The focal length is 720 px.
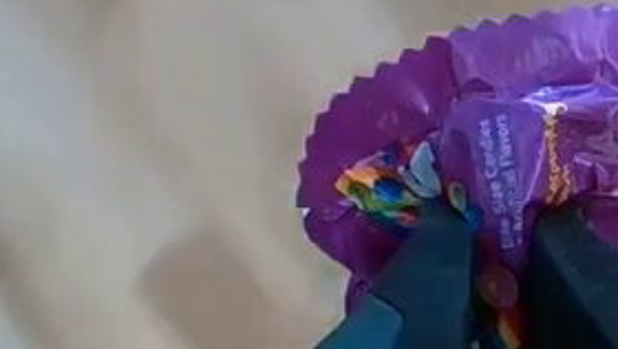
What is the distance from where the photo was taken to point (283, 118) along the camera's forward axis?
257 mm

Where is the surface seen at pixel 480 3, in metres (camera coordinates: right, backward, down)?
(0.057, -0.231, -0.057)

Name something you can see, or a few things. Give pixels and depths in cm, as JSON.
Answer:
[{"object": "crumpled purple packet", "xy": [506, 164], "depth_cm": 9.1}]

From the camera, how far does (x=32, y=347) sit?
29.7 cm

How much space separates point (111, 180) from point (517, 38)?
0.675ft

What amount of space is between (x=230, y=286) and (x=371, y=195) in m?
0.17

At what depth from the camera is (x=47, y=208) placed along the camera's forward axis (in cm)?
28.8

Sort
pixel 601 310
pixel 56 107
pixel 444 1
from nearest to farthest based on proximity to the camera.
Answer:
pixel 601 310, pixel 444 1, pixel 56 107

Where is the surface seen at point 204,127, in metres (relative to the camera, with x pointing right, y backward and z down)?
(-0.036, -0.266, -0.017)

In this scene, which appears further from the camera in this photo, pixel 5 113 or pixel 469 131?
pixel 5 113

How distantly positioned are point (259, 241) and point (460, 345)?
0.20m

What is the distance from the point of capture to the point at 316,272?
26.0cm

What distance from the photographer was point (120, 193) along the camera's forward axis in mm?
279

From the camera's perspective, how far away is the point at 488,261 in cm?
9.0

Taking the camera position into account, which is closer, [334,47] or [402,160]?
[402,160]

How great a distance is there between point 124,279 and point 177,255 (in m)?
0.02

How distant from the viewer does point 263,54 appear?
256mm

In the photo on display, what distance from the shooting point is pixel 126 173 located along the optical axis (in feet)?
0.91
